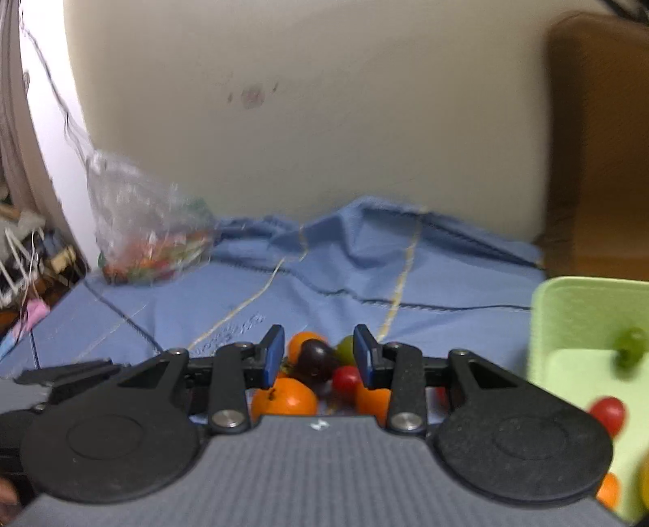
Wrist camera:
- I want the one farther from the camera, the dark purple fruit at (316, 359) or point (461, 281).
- Point (461, 281)
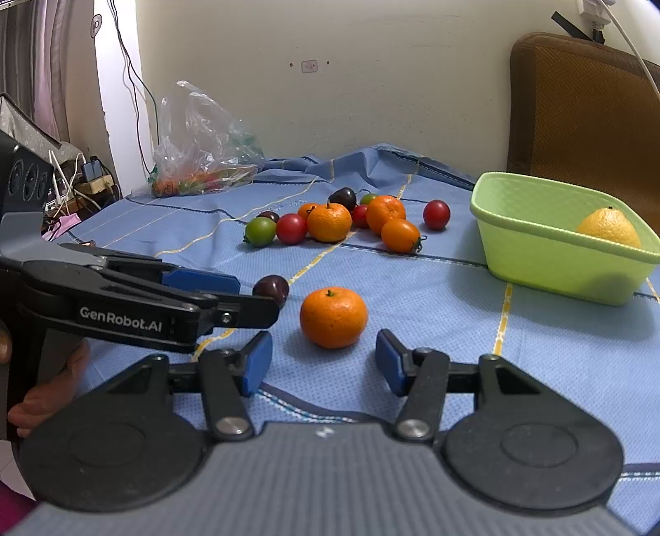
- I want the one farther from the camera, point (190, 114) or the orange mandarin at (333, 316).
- Point (190, 114)
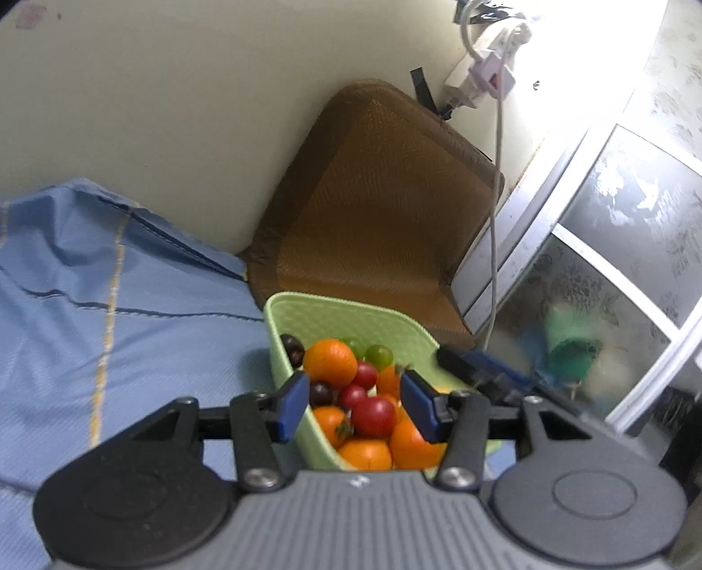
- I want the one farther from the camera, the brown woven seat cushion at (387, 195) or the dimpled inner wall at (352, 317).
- The brown woven seat cushion
